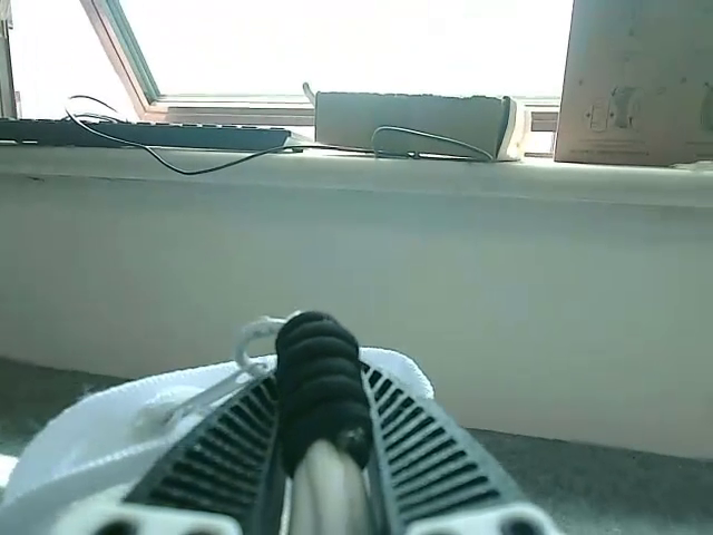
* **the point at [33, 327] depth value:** 22.9 in
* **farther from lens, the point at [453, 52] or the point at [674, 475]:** The point at [453, 52]
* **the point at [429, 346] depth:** 19.5 in
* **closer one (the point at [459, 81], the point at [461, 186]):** The point at [461, 186]
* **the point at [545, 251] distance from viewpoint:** 17.7 in
